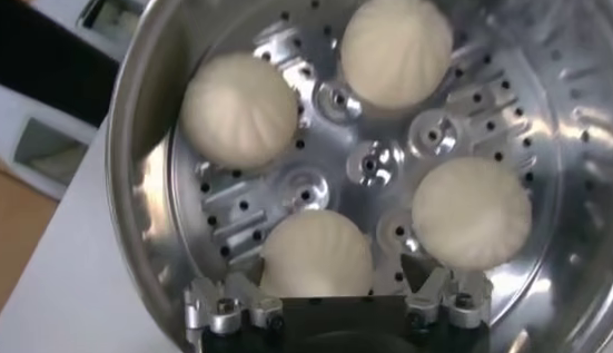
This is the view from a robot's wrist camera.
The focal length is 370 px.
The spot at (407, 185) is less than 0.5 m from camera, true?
yes
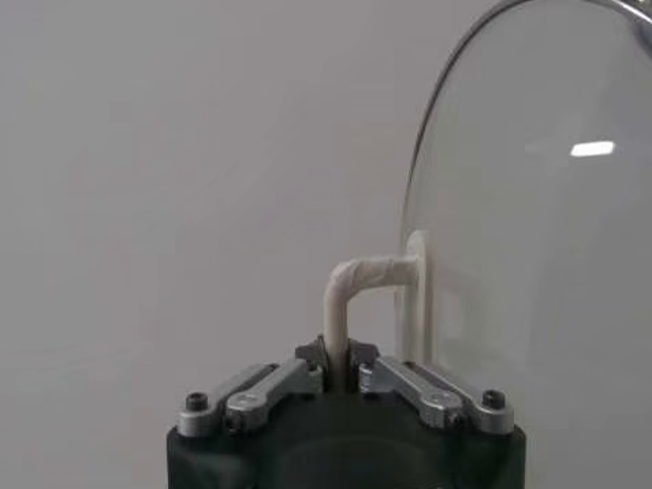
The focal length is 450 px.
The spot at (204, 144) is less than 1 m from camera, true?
yes
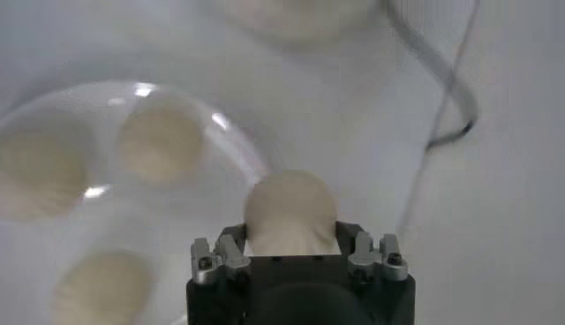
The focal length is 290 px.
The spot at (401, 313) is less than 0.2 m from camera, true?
yes
